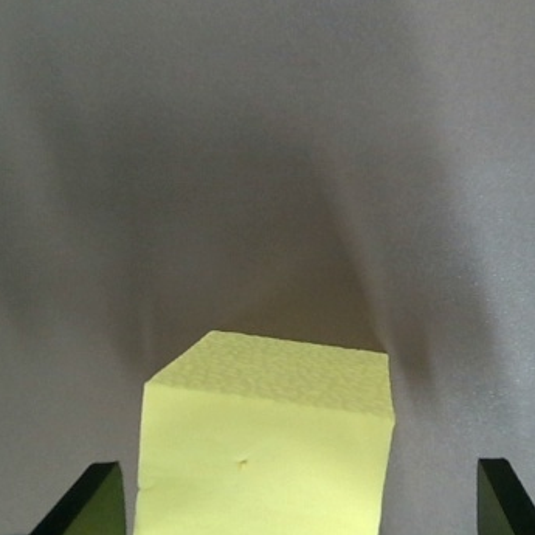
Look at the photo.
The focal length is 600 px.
Right now, the yellow block is 3.2 cm from the gripper tips.
